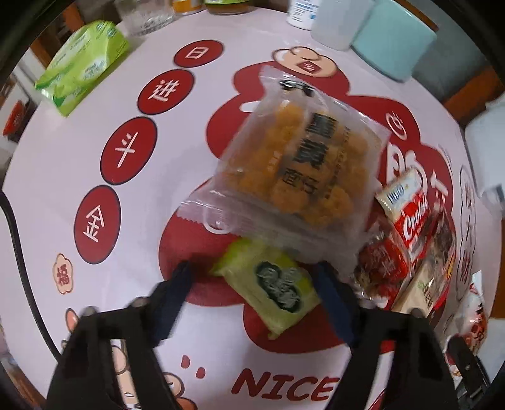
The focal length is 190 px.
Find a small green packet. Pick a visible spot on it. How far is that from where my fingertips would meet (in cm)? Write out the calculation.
Where the fingertips would meet: pixel (250, 264), depth ~ 13.1 cm
Small green packet: pixel (262, 273), depth ~ 10.7 cm
Forward = object depth - fingertip depth = 10.7 - 13.1 = -2.4 cm
Right of the fingertips ~ 0.6 cm
Down from the fingertips ~ 0.0 cm
Straight-line distance = sqrt(forward**2 + right**2 + down**2) = sqrt((-2.4)**2 + 0.6**2 + 0.0**2) = 2.5 cm
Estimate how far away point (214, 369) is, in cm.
10.9
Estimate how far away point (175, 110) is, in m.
0.14
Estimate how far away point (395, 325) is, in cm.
5.1
